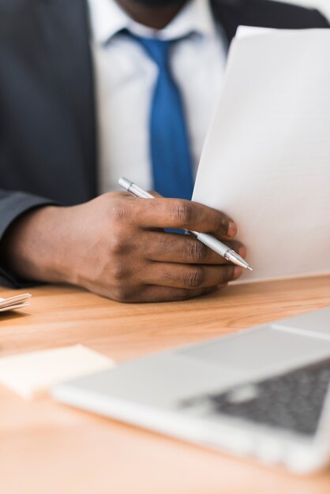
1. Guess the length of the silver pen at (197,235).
13.2 cm
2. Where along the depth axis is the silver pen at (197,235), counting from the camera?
86.4 cm
